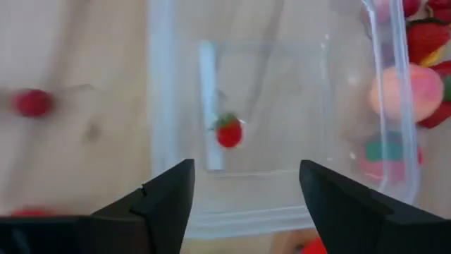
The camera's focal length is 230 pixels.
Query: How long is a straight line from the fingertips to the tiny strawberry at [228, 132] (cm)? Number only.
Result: 8
